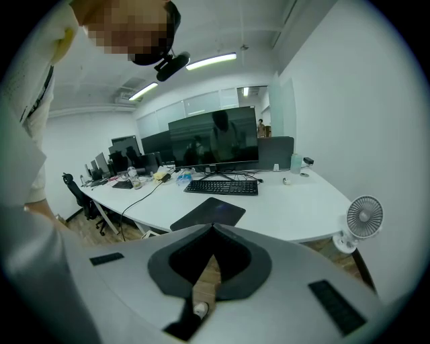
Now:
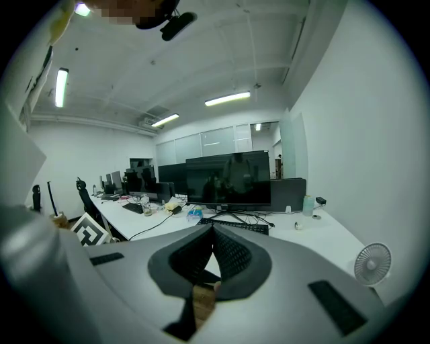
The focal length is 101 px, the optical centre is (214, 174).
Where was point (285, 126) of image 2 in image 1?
[274, 91]
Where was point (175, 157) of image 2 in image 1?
[158, 130]
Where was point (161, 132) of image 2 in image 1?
[140, 105]
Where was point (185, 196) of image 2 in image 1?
[173, 164]
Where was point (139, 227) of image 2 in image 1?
[131, 200]
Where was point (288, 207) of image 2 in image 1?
[276, 165]
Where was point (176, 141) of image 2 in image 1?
[157, 112]
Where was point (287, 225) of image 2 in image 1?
[276, 181]
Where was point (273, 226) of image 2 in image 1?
[262, 181]
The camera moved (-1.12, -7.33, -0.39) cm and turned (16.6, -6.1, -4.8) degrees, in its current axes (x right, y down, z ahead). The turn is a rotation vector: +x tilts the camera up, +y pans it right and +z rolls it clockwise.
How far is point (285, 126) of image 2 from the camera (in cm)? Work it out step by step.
Match in image 1: (274, 91)
Lens distortion: too large to triangulate
Depth by eye ≈ 208.0 cm
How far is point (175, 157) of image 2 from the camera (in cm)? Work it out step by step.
Match in image 1: (158, 130)
Lens distortion: too large to triangulate
Depth by eye ≈ 373.4 cm
